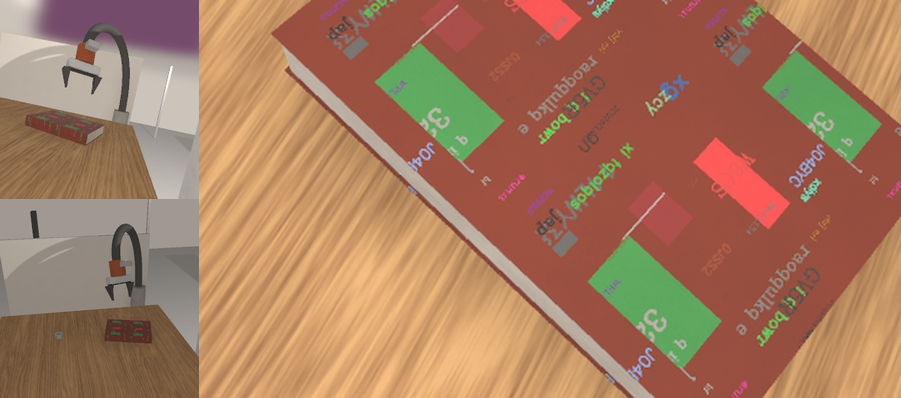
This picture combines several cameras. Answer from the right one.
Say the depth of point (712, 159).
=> About 27.1 centimeters
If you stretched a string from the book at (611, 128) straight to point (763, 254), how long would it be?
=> About 6.7 centimeters
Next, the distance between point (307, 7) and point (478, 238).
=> About 10.0 centimeters
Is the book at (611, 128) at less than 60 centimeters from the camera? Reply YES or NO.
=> YES
